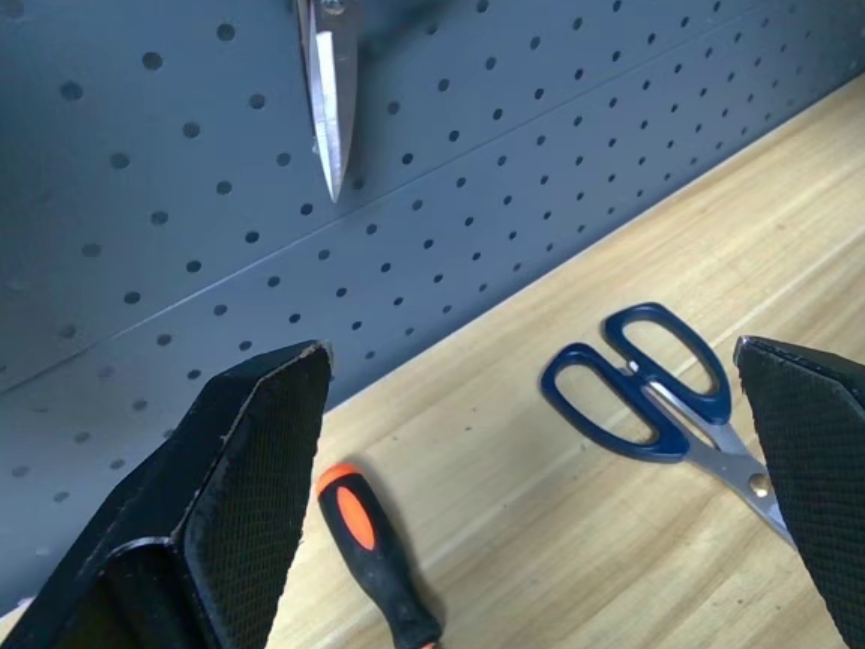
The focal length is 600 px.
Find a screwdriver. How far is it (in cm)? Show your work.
Location: (376, 559)
Edges: (357, 580), (407, 555)
Apparent size = √((407 - 357)² + (580 - 555)²) = 56 px
True size ≈ 2.2 cm
Distance from the camera = focal length × true size / apparent size = 600 × 2.2 / 56 = 23.6 cm
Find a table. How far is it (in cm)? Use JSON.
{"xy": [843, 215], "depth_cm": 35.6}
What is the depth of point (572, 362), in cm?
30.5
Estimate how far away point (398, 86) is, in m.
0.234
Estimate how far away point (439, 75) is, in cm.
24.3
